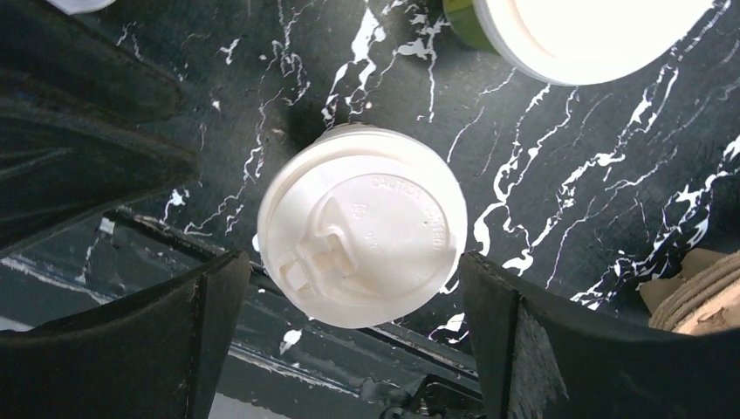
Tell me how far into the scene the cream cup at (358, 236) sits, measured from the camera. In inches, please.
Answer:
5.9 in
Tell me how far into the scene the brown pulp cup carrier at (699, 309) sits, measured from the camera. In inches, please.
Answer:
10.4 in
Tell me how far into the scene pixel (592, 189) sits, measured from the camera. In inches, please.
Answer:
11.3 in
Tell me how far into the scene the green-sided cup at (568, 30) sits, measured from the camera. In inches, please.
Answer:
5.2 in
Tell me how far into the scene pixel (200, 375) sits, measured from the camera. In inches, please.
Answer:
4.2 in
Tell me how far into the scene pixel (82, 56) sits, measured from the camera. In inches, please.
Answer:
4.4 in
